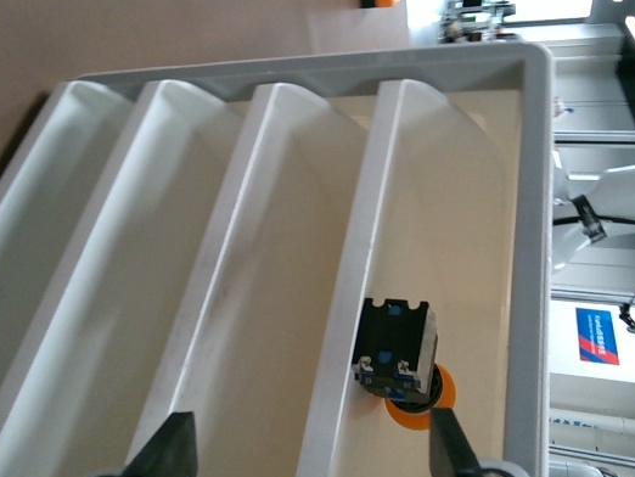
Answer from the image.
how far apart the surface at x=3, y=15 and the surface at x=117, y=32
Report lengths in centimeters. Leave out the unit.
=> 8.5
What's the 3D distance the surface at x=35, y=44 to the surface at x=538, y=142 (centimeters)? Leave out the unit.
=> 28.5
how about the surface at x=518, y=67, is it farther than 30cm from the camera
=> no
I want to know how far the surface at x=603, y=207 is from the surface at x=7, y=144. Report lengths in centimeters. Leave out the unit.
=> 67.1
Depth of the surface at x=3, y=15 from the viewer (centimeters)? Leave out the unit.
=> 27.0
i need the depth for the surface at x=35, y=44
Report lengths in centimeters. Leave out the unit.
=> 28.8
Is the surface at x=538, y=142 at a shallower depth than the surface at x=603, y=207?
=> yes
